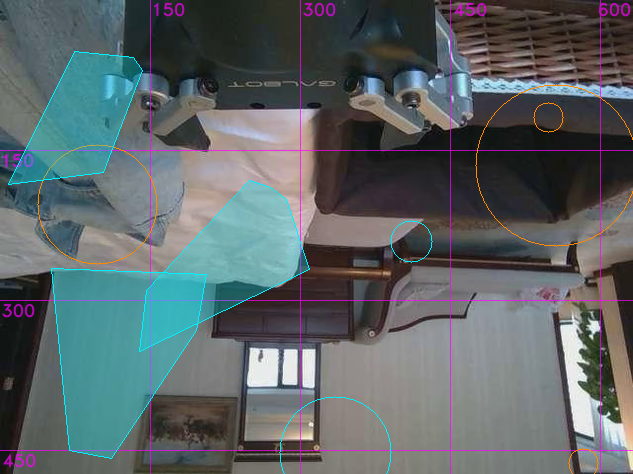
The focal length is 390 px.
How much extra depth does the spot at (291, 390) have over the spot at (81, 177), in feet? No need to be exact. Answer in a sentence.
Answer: Measured from the camera, the spot at (291, 390) sits behind the spot at (81, 177) by 10 feet.
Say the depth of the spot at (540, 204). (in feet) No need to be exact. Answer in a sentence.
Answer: The camera is separated from the spot at (540, 204) by 2 feet.
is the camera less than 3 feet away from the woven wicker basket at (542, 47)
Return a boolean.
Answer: true
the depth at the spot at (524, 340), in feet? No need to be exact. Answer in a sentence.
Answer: Looking through the camera, the spot at (524, 340) is about 13 feet away.
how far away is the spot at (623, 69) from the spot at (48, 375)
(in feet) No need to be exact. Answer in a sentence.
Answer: From the spot at (48, 375) to the spot at (623, 69) it is 14 feet.
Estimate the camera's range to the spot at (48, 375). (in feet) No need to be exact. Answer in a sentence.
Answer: Measured from the camera, the spot at (48, 375) is 11 feet away.
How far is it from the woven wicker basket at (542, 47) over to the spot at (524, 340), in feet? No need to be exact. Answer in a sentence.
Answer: The 3D distance between the woven wicker basket at (542, 47) and the spot at (524, 340) comes to 13 feet.
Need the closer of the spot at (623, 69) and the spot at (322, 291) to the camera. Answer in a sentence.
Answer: Depth-wise, of the spot at (623, 69) and the spot at (322, 291), the nearer is the spot at (623, 69).
